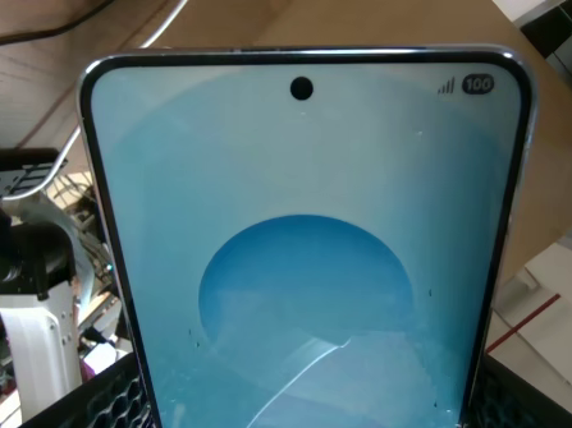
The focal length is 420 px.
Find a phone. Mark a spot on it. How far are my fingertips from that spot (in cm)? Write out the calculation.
Where the fingertips would meet: at (298, 377), depth ≈ 9.5 cm
Phone: at (306, 170), depth ≈ 7.2 cm
Ahead = object depth - fingertip depth = 7.2 - 9.5 = -2.3 cm
Right of the fingertips ≈ 0.2 cm
Down from the fingertips ≈ -4.4 cm
Distance = sqrt(ahead^2 + right^2 + down^2) = sqrt((-2.3)^2 + 0.2^2 + (-4.4)^2) = 5.0 cm
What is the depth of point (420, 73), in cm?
6.5
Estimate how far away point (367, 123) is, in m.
0.07
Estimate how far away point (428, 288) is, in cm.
8.0
